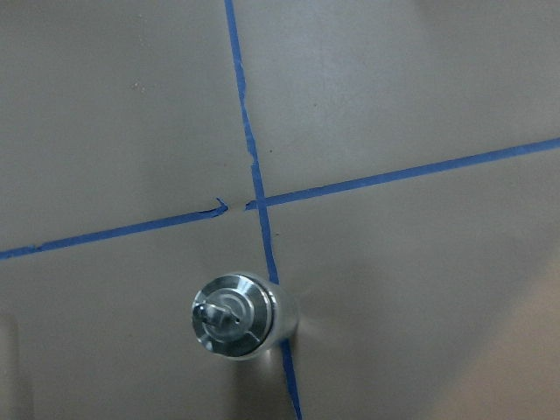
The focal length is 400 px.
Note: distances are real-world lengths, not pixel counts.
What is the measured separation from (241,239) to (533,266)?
0.296 m

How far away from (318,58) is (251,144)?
13.2 centimetres

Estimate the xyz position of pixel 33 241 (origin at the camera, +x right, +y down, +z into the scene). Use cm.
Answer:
(-28.2, 3.7, 46.0)

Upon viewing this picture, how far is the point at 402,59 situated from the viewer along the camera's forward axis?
46.8cm

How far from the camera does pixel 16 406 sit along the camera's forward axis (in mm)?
418

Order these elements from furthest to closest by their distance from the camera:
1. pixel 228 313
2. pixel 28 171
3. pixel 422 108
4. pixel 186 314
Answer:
pixel 28 171 > pixel 422 108 > pixel 186 314 > pixel 228 313

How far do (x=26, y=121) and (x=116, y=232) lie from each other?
0.193 m

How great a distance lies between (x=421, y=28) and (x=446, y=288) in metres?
0.300

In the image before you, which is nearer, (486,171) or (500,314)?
(500,314)

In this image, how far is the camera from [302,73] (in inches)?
18.78

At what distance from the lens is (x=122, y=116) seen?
48.7 centimetres

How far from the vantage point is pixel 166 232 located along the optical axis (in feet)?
1.467

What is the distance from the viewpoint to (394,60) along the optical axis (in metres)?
0.469

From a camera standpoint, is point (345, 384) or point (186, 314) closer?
point (345, 384)

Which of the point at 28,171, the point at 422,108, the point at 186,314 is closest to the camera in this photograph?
the point at 186,314

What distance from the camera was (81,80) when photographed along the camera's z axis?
505mm

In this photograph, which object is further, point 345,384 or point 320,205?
point 320,205

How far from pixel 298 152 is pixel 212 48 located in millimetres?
175

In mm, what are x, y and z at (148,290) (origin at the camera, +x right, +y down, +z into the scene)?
(-142, 88, 434)

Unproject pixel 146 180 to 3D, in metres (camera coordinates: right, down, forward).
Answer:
(-0.154, -0.032, 0.464)

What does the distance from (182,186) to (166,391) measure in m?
0.215

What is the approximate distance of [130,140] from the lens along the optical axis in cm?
47.8

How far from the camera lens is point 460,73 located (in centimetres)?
45.7
